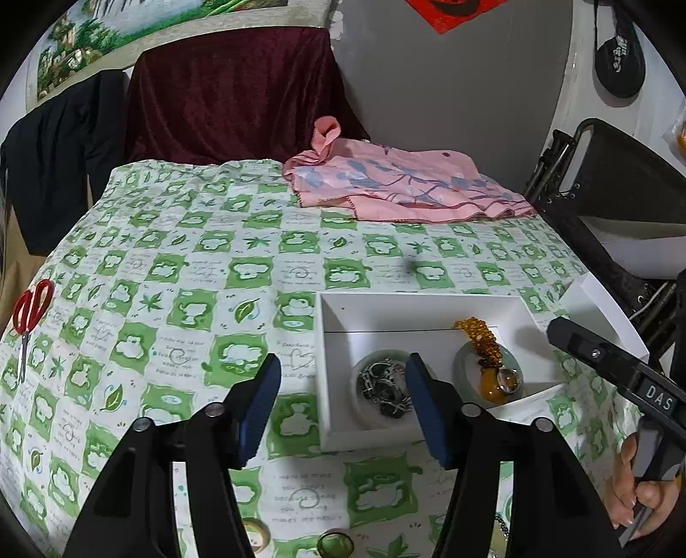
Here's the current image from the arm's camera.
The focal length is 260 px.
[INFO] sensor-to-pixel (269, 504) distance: 11 cm.
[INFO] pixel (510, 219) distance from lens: 45 cm.
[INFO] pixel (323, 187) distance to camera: 36 cm.
